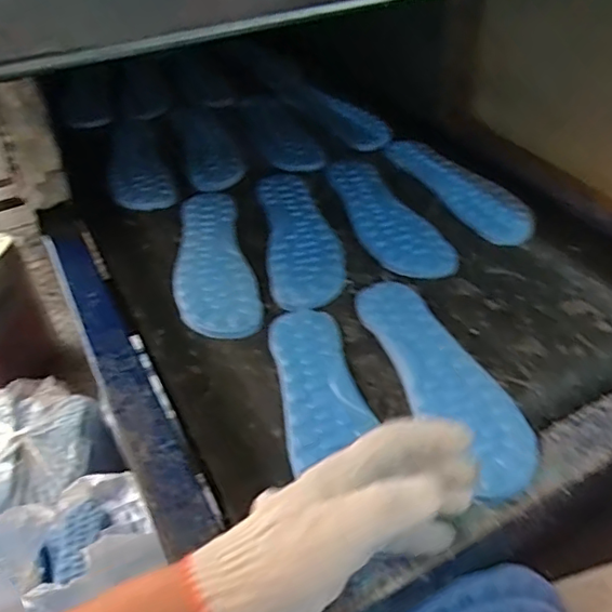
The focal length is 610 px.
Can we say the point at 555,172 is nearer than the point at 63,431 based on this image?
Yes

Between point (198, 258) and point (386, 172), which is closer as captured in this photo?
point (198, 258)

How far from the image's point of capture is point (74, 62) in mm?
342

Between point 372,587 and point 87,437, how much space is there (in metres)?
0.84

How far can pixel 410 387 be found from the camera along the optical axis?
514 millimetres

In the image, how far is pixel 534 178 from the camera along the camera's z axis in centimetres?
84.1

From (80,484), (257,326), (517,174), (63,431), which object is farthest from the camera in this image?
(63,431)

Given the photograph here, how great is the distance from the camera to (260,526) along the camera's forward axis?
0.28 meters

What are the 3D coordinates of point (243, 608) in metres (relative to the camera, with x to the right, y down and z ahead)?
(-0.028, 0.135, 0.271)

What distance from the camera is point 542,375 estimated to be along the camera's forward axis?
540 millimetres

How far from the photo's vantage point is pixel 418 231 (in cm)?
68.9

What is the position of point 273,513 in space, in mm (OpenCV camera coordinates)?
(-16, 98, 287)

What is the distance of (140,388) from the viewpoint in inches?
20.77

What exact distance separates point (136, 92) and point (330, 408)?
652 millimetres

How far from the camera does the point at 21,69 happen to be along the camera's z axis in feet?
1.07

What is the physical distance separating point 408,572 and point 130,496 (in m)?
0.71

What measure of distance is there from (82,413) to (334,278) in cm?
70.3

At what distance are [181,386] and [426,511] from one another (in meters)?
0.31

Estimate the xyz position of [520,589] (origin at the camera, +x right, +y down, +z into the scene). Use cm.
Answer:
(15.7, 20.7, 44.2)

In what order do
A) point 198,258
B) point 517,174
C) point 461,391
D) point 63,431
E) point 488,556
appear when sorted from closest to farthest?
point 488,556, point 461,391, point 198,258, point 517,174, point 63,431

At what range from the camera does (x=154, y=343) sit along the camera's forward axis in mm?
588

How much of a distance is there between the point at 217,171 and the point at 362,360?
382 millimetres

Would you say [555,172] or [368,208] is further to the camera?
[555,172]
